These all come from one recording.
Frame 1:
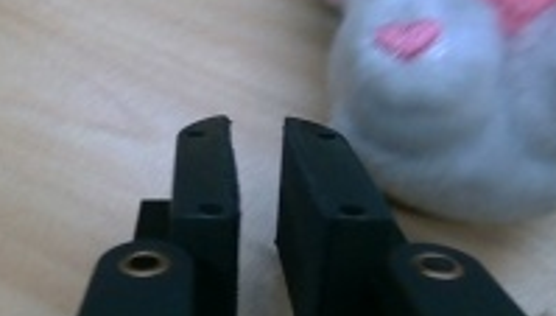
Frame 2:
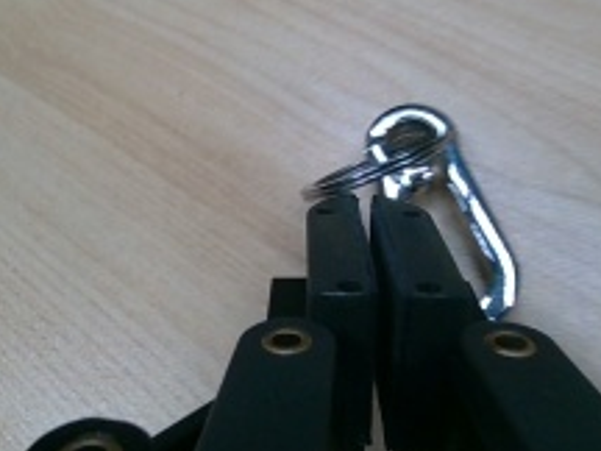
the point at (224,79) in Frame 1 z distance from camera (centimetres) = 14
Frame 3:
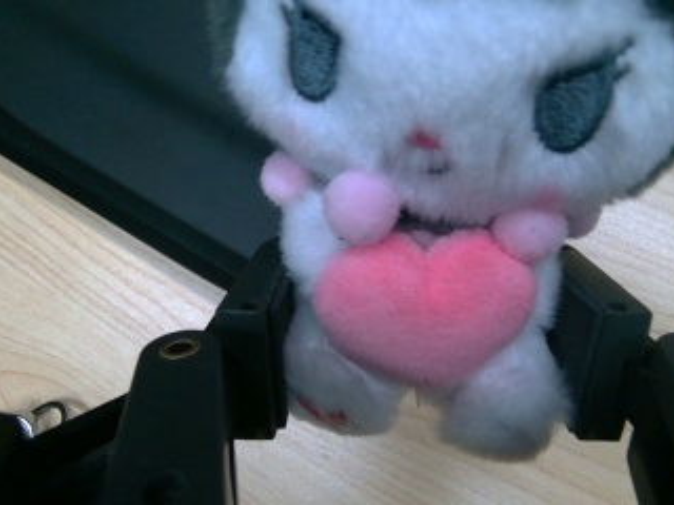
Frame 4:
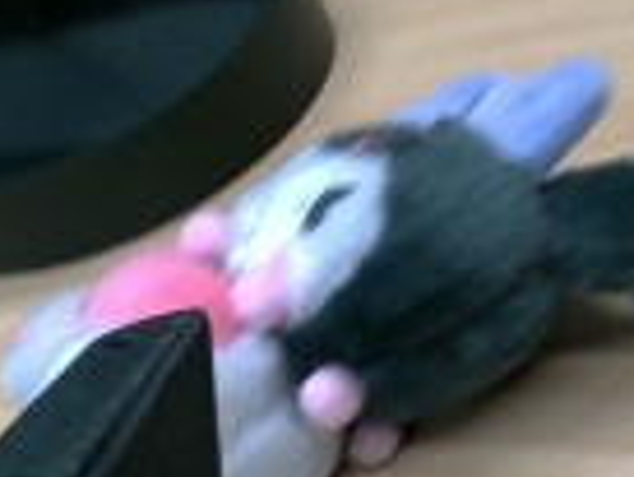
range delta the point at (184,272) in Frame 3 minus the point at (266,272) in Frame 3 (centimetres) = 11
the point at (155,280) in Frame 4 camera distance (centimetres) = 18
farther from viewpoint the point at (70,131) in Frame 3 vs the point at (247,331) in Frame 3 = point at (70,131) in Frame 3
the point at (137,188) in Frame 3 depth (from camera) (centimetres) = 21
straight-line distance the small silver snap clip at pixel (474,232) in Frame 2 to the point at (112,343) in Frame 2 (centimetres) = 7
